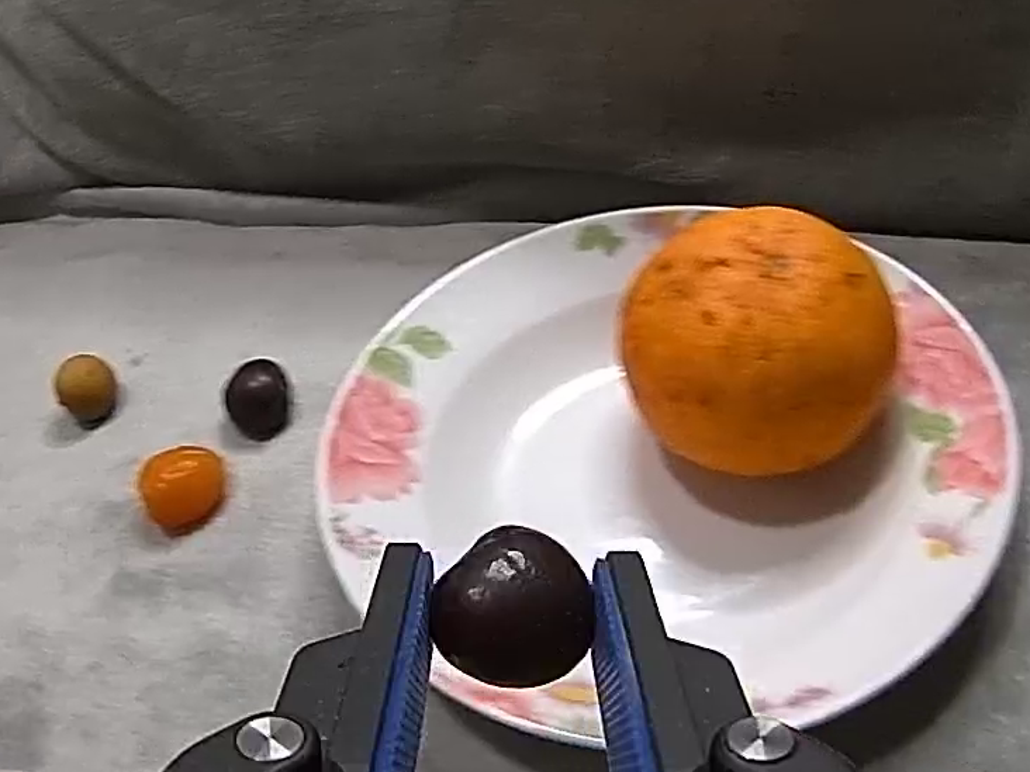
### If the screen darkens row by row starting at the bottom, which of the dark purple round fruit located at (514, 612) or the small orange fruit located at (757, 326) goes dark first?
The dark purple round fruit.

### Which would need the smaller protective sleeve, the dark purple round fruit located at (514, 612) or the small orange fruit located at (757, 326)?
The dark purple round fruit.

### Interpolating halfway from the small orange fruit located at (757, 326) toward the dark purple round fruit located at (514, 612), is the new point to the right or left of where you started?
Left.

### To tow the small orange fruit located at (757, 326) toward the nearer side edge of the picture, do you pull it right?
Yes.

